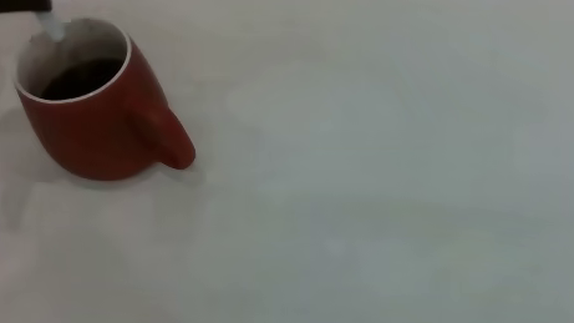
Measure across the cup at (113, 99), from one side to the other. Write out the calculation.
True size: about 9.3 cm
Opposite edges: (40, 140), (156, 76)
Size in pixels = sqrt((156 - 40)^2 + (140 - 76)^2) = 132 px
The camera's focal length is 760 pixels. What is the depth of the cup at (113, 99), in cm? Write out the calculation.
Distance = focal length * true size / size in pixels = 760 * 9.3 / 132 = 53.5 cm
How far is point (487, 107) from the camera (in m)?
0.608
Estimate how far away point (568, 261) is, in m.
0.540
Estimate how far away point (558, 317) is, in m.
0.519
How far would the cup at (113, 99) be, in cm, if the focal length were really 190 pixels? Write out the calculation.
Distance = focal length * true size / size in pixels = 190 * 9.3 / 132 = 13.4 cm
